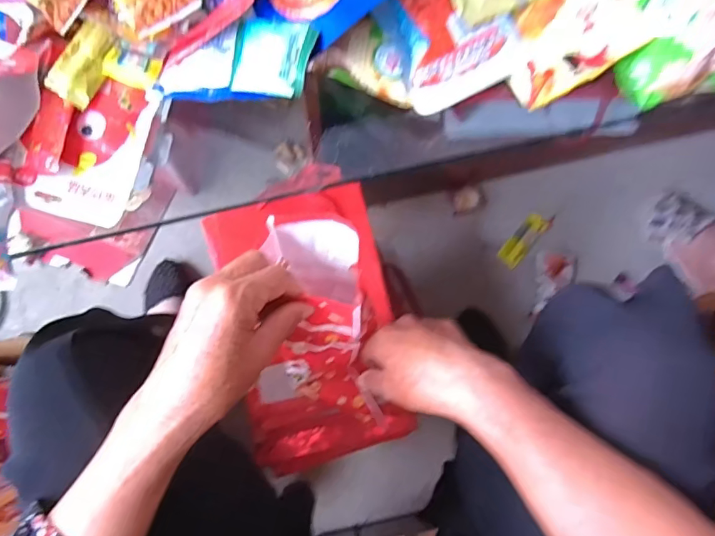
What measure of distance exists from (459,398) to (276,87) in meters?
0.24

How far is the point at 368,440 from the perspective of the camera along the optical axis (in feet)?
1.83

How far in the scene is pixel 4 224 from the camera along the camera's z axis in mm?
318

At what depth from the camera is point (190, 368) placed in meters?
0.28

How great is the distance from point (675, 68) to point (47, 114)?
45.8cm

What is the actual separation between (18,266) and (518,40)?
84.9 centimetres

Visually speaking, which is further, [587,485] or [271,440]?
[271,440]

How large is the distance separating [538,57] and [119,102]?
12.65 inches

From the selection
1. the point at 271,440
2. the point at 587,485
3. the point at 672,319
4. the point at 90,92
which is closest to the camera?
the point at 587,485

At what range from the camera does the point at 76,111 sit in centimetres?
34.4

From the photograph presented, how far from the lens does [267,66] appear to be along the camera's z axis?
1.050ft

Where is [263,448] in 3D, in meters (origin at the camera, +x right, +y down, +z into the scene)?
(-0.111, 0.213, 0.533)

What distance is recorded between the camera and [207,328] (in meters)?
0.28

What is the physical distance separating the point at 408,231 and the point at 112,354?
0.59m

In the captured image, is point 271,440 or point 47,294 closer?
point 271,440

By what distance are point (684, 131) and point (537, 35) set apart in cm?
72.7

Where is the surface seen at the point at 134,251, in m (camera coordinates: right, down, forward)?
(-0.413, -0.029, 0.836)

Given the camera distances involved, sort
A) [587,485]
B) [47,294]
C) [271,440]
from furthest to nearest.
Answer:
[47,294], [271,440], [587,485]

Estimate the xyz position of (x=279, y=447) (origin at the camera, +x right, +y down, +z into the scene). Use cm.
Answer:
(-9.4, 21.5, 54.1)

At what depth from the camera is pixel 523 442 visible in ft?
0.93

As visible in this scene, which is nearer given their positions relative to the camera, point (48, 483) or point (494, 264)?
point (48, 483)

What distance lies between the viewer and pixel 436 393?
1.047 feet

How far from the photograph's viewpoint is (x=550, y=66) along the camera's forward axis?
369mm
